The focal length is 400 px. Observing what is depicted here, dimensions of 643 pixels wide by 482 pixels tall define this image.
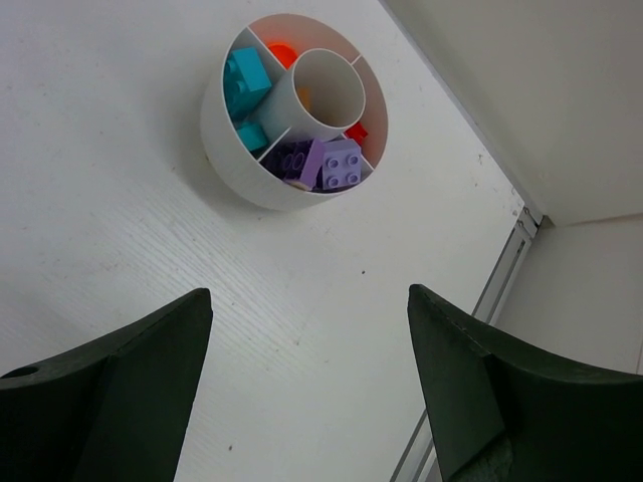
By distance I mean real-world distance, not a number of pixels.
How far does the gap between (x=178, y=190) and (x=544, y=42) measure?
17.42 inches

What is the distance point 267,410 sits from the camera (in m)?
0.36

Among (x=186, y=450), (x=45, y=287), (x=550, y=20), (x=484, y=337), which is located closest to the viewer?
(x=484, y=337)

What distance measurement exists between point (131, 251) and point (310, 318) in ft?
0.57

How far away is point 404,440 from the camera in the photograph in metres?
0.43

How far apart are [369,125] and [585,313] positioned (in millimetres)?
369

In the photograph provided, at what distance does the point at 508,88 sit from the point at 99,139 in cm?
48.8

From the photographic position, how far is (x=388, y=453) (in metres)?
0.42

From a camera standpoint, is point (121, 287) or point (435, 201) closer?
point (121, 287)

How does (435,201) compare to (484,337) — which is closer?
(484,337)

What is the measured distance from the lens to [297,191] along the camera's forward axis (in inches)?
11.46

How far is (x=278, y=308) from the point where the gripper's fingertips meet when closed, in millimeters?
231

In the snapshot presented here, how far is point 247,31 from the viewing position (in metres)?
0.29

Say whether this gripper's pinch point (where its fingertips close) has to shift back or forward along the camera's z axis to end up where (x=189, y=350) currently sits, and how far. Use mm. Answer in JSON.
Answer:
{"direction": "back", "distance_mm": 26}

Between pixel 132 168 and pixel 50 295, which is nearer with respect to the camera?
pixel 50 295

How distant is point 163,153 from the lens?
13.28 inches

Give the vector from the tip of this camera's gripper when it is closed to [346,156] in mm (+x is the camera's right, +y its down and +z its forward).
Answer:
(22, -86, 152)

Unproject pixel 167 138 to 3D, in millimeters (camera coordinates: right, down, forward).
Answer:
(-135, -91, 341)

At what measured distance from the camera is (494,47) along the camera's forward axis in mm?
495

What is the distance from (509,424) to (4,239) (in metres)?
0.33

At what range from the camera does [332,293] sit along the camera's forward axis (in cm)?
40.5

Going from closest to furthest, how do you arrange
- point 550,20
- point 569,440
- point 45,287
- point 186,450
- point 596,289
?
point 569,440, point 45,287, point 186,450, point 550,20, point 596,289

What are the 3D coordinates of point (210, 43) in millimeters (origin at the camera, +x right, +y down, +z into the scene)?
(-107, -189, 372)

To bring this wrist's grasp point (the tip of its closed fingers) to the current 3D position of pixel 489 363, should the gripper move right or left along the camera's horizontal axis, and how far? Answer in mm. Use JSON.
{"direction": "right", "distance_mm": 38}

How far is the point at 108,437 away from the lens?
0.254 ft

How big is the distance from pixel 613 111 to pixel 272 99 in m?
0.42

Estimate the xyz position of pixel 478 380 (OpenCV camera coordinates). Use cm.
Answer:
(3.2, 2.8, 8.1)
